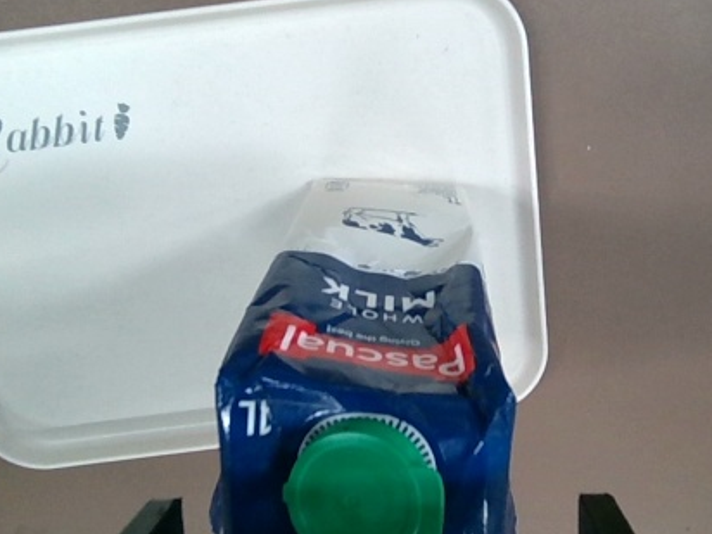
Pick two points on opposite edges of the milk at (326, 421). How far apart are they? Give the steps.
Actual size ≈ 6.8 cm
Endpoints: (218, 421), (514, 421)
Size in pixels = 514 − 218 = 296 px
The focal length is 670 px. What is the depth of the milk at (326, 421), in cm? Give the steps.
Distance = focal length × actual size ÷ size in pixels = 670 × 6.8 ÷ 296 = 15.4 cm
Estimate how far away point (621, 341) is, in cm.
36.4
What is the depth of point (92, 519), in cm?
37.8
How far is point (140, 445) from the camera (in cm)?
35.8
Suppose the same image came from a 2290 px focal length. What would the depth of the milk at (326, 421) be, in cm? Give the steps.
Distance = focal length × actual size ÷ size in pixels = 2290 × 6.8 ÷ 296 = 52.6 cm
